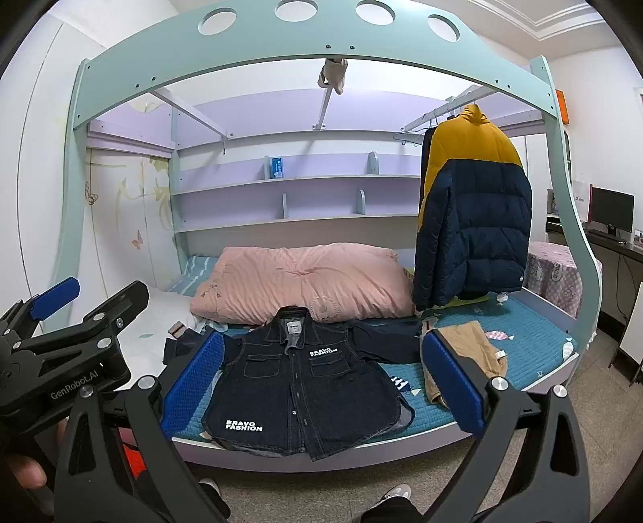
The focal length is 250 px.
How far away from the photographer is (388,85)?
4.387 ft

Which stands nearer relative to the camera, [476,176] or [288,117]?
[476,176]

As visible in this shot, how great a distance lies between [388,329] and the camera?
93.3cm

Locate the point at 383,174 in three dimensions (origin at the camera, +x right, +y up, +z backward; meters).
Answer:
(0.370, 0.523, -1.420)

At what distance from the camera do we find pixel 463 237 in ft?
2.763

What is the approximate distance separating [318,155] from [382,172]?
0.425 meters

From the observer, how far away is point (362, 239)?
61.43 inches

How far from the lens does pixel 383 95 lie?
1350 mm

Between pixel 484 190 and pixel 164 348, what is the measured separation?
4.405ft

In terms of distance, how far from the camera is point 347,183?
1.463 meters

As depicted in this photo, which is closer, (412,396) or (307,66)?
(412,396)

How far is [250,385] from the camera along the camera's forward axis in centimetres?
65.3

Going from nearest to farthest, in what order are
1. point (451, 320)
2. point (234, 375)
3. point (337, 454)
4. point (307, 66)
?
point (337, 454) → point (234, 375) → point (451, 320) → point (307, 66)

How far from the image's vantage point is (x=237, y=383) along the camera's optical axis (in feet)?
2.150

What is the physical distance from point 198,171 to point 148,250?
0.621m

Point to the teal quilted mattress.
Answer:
[531, 354]

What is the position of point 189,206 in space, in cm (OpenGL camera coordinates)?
(-87.8, 35.7, -144.5)

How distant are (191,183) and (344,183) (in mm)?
1004
